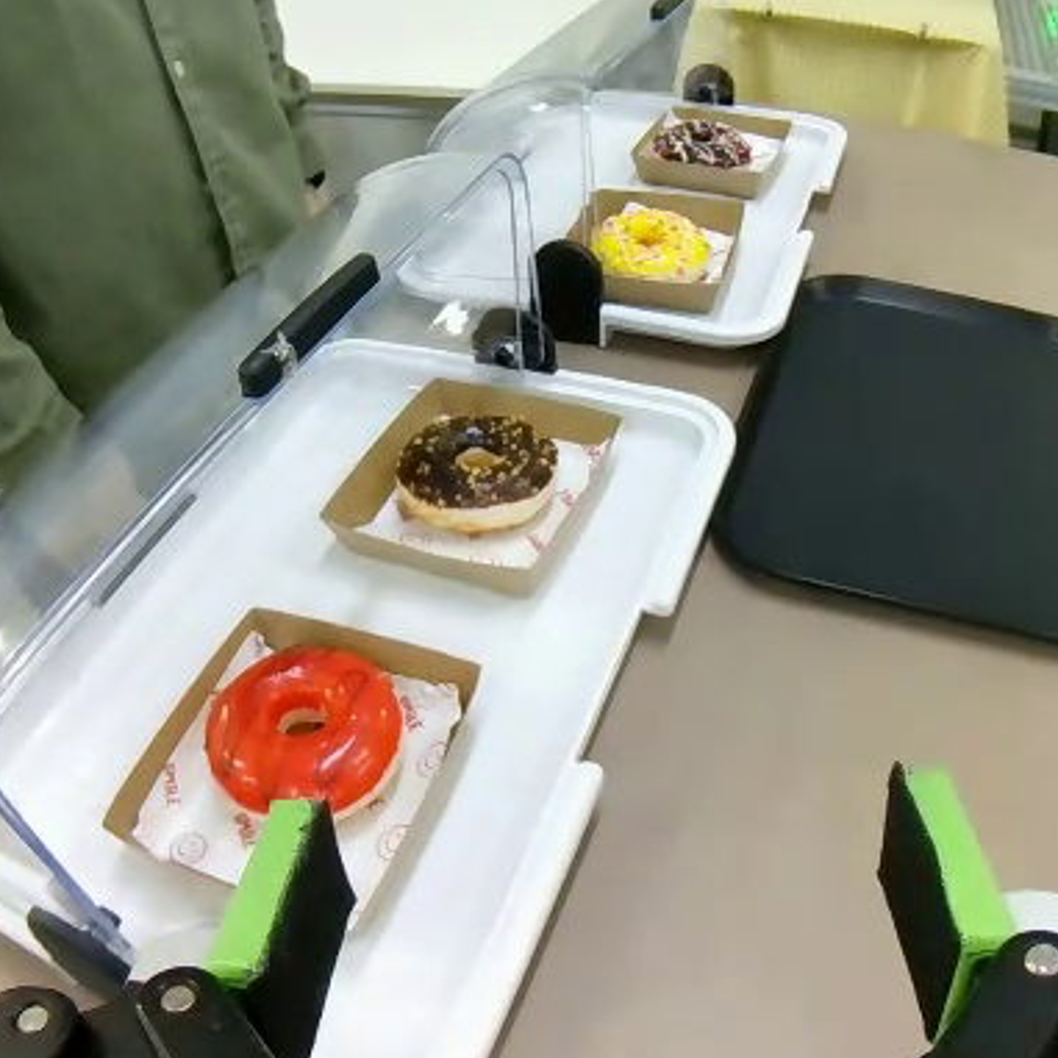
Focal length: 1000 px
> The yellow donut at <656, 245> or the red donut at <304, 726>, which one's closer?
red donut
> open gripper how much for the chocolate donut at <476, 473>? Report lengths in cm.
9
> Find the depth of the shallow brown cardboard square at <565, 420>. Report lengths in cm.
62
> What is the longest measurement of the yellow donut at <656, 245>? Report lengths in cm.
10
